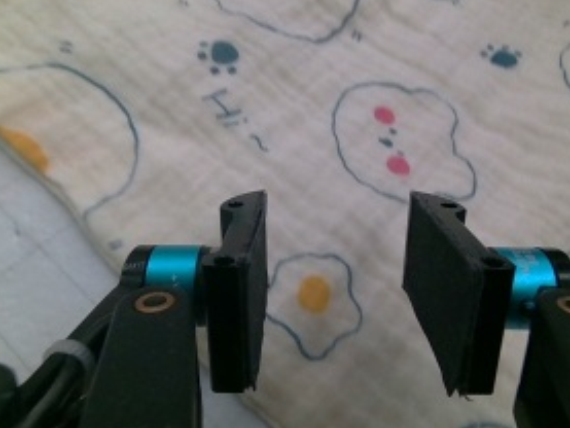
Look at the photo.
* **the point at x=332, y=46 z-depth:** 7.1 inches
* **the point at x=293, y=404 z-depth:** 4.2 inches
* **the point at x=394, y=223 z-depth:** 5.4 inches
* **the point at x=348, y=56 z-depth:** 7.0 inches
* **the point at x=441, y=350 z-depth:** 3.2 inches
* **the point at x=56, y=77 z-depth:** 6.0 inches
